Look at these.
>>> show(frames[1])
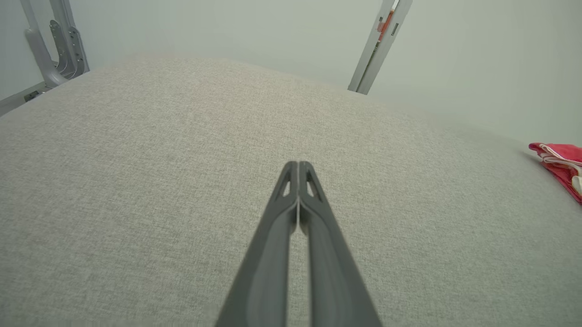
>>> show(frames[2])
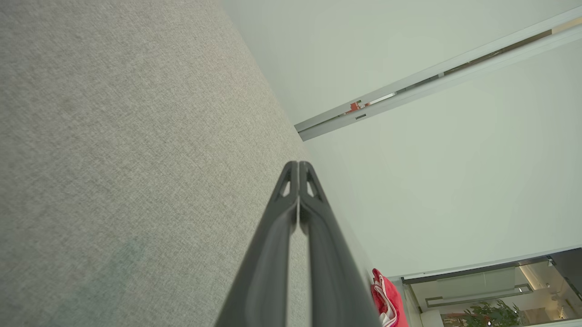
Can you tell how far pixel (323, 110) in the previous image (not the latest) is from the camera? Measured from the camera, pixel (323, 110) in the previous image (not the latest) is 352 mm away.
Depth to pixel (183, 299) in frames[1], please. The image puts pixel (183, 299) in frames[1] at a depth of 143 mm.
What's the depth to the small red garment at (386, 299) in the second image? The distance from the camera to the small red garment at (386, 299) in the second image is 528 mm.
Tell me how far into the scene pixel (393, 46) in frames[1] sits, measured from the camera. The camera is separated from pixel (393, 46) in frames[1] by 694 mm.
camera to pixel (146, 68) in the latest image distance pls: Pixel (146, 68) in the latest image sits 184 mm from the camera.
